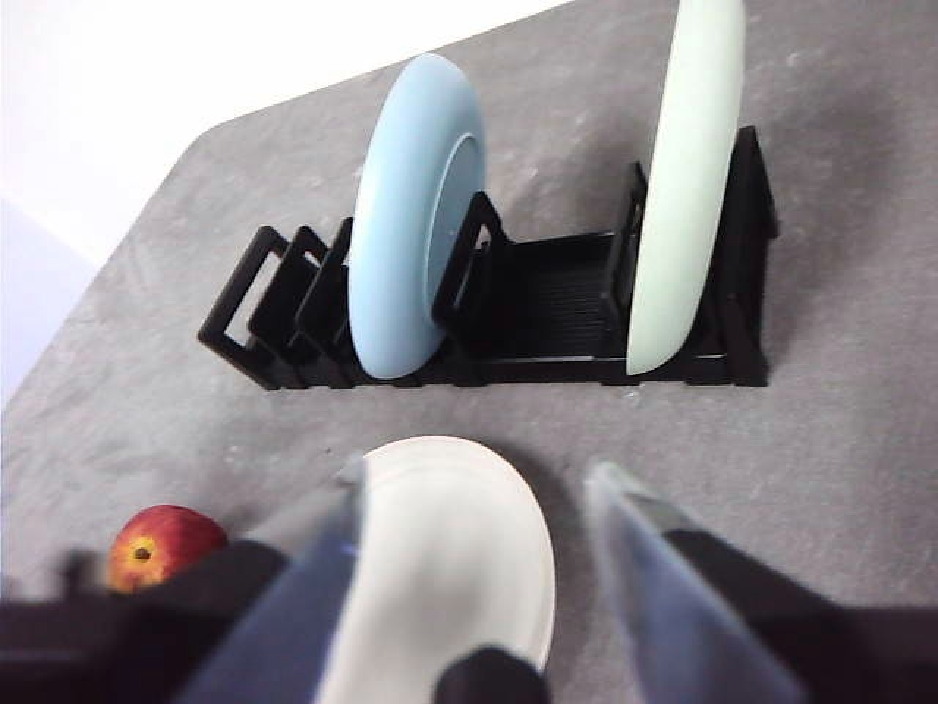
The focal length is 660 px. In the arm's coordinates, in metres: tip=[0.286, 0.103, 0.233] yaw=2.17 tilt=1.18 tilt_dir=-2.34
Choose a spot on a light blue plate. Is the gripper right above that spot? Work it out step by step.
Light blue plate: pixel (425, 165)
Spot straight below the gripper: below the picture
Offset right in the picture: about -0.051 m
Offset up in the picture: about 0.219 m
Picture right, in the arm's axes = (cos(yaw), sin(yaw)) = (cos(2.17), sin(2.17)) = (-0.564, 0.826)
Picture up, in the arm's axes = (-sin(yaw), cos(yaw)) = (-0.826, -0.564)
Move = offset right * picture right + offset up * picture up = -0.051 * (-0.564, 0.826) + 0.219 * (-0.826, -0.564) = (-0.152, -0.166) m
Target = tip + move = (0.286, 0.103) + (-0.152, -0.166) = (0.134, -0.063) m
Length of the move = sqrt((-0.152)^2 + (-0.166)^2) = 0.225 m
Lined up (within 0.02 m)? 0.225 >= 0.02, so no
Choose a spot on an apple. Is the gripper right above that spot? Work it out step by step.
Apple: pixel (164, 539)
Spot straight below the gripper: below the picture
Offset right in the picture: about -0.299 m
Offset up in the picture: about 0.129 m
Picture right, in the arm's axes = (cos(yaw), sin(yaw)) = (cos(2.17), sin(2.17)) = (-0.564, 0.826)
Picture up, in the arm's axes = (-sin(yaw), cos(yaw)) = (-0.826, -0.564)
Move = offset right * picture right + offset up * picture up = -0.299 * (-0.564, 0.826) + 0.129 * (-0.826, -0.564) = (0.062, -0.320) m
Target = tip + move = (0.286, 0.103) + (0.062, -0.320) = (0.348, -0.217) m
Length of the move = sqrt(0.062^2 + (-0.320)^2) = 0.326 m
Lined up (within 0.02 m)? 0.326 >= 0.02, so no
